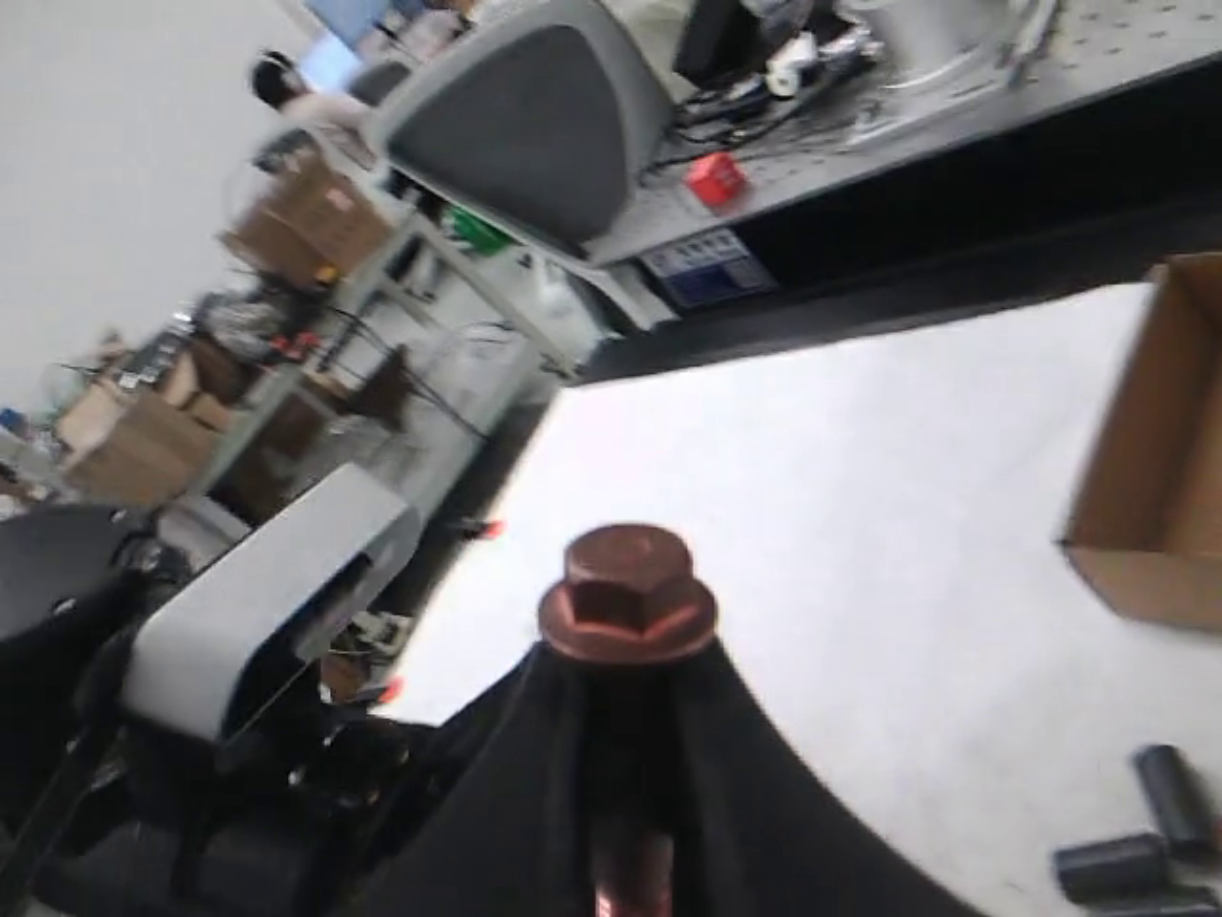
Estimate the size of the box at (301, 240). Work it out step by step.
Physical size ≈ 30.7 cm
Opposite edges: (273, 271), (352, 186)
Apparent size = √((352 - 273)² + (271 - 186)²) = 116 px
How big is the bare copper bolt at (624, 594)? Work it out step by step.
Physical size ≈ 1.8 cm
Opposite edges: (547, 594), (709, 594)
Apparent size = 709 - 547 = 162 px
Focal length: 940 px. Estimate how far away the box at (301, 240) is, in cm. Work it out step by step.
Depth = focal length · physical size / apparent size = 940 · 30.7 / 116 = 248.8 cm
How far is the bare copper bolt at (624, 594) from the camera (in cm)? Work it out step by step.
Depth = focal length · physical size / apparent size = 940 · 1.8 / 162 = 10.4 cm
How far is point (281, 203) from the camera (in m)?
2.38
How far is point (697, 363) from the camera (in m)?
0.79
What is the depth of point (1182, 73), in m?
0.51
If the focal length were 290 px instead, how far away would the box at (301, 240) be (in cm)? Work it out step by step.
Depth = focal length · physical size / apparent size = 290 · 30.7 / 116 = 76.8 cm
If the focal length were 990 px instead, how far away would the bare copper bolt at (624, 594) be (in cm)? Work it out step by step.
Depth = focal length · physical size / apparent size = 990 · 1.8 / 162 = 11.0 cm
